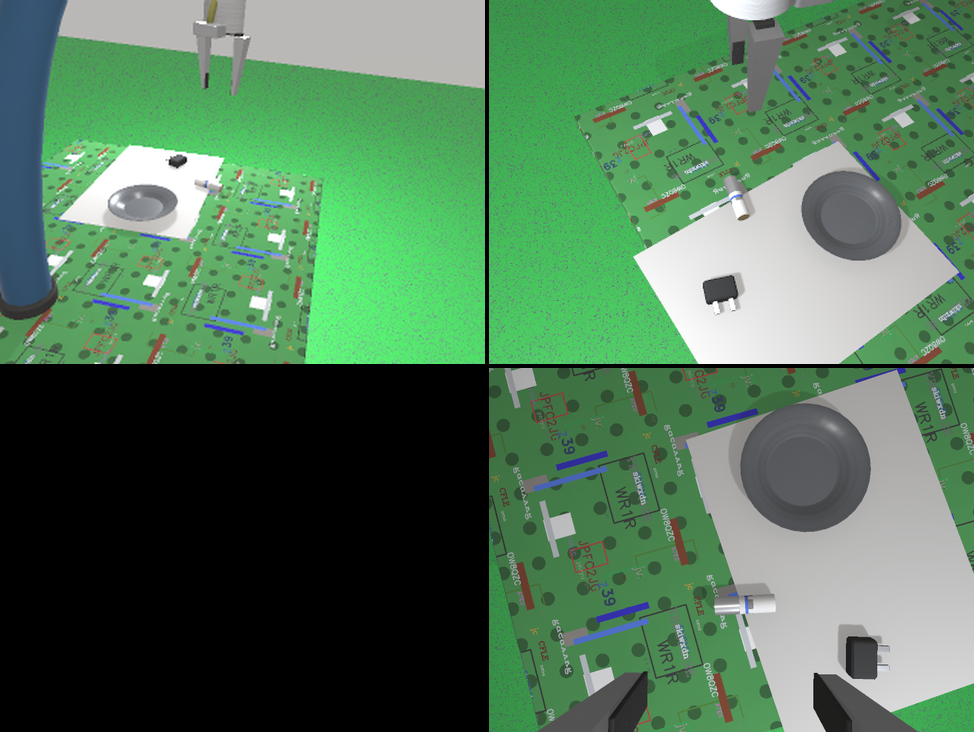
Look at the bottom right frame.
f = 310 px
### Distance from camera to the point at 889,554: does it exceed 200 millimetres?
Yes

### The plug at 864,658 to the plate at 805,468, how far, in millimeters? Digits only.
231

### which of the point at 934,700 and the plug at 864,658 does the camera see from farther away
point at 934,700

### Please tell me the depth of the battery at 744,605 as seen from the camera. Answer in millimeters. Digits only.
347

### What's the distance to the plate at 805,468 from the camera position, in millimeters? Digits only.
372

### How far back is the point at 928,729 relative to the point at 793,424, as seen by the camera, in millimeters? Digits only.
740

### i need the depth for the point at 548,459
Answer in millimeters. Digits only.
377

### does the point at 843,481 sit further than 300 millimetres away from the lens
Yes

